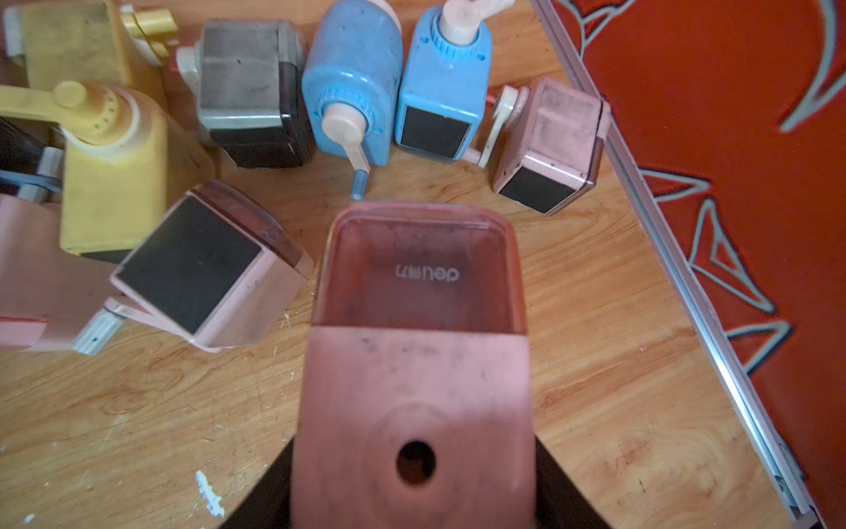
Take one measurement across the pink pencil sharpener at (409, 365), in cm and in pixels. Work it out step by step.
True size ≈ 4.8 cm
Opposite edges: (305, 365), (529, 365)
Size in pixels = 529 − 305 = 224 px
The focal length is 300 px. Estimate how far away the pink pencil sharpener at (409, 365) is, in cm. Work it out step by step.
Distance from the camera = focal length × true size / size in pixels = 300 × 4.8 / 224 = 6.4 cm
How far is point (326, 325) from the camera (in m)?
0.07
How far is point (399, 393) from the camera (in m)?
0.06
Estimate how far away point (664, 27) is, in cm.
27.4
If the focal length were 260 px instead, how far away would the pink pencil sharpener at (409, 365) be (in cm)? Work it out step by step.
Distance from the camera = focal length × true size / size in pixels = 260 × 4.8 / 224 = 5.6 cm
